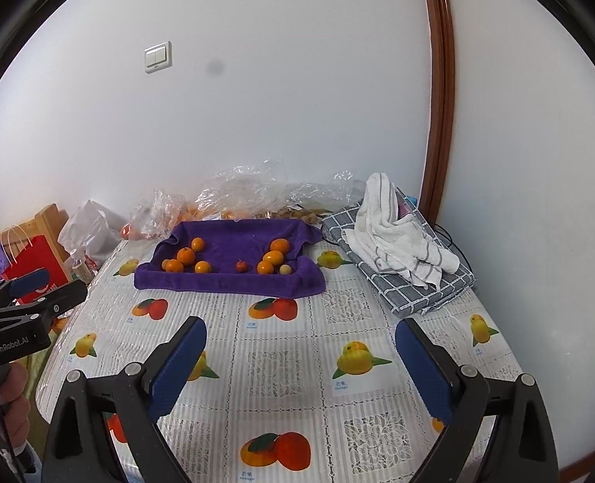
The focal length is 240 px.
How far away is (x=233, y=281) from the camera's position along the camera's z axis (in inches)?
16.50

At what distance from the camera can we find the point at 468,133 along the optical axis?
1.530ft

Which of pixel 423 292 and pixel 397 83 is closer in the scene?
pixel 423 292

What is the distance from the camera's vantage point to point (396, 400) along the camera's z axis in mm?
244

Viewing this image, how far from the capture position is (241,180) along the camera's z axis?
61.3 cm

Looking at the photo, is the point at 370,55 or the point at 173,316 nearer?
the point at 173,316

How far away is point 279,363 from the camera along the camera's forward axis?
1.013 feet

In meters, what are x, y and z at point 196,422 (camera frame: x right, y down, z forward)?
(-0.133, 0.231, 0.224)

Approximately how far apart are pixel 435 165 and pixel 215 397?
77.5cm

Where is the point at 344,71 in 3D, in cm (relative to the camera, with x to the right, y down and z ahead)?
(12.3, -45.5, 51.1)

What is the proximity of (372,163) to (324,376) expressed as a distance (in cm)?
58.2

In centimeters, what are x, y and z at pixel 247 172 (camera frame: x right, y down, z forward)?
(-13.2, -18.0, 60.2)

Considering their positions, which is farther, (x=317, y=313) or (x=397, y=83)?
(x=397, y=83)

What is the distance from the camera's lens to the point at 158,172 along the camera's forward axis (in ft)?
2.089

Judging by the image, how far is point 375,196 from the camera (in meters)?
0.486

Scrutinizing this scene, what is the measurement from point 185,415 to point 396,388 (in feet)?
0.944

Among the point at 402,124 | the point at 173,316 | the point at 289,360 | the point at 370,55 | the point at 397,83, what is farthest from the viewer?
the point at 402,124

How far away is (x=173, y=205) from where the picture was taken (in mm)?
602

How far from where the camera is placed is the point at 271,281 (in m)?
0.415

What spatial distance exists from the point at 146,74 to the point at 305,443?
893 millimetres

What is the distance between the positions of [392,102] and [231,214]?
0.543 m

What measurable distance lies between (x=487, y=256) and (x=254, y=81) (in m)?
0.733

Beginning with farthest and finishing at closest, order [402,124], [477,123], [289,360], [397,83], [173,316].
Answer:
[402,124]
[397,83]
[477,123]
[173,316]
[289,360]
